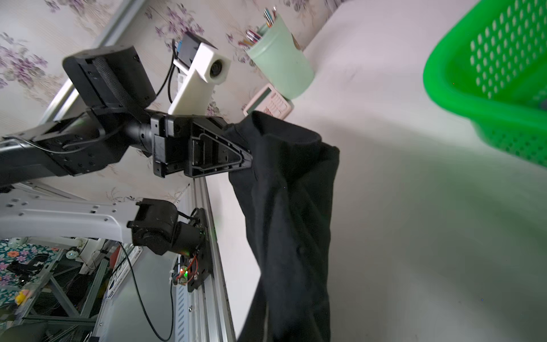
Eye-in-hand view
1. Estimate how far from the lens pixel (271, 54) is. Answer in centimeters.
43.9
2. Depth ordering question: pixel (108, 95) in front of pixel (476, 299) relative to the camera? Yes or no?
no
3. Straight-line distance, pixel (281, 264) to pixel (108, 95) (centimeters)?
26.2
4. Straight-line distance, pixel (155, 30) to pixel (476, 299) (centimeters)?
74.0
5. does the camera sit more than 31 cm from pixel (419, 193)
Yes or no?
no
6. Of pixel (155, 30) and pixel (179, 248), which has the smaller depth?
pixel (179, 248)
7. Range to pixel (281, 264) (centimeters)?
8.1
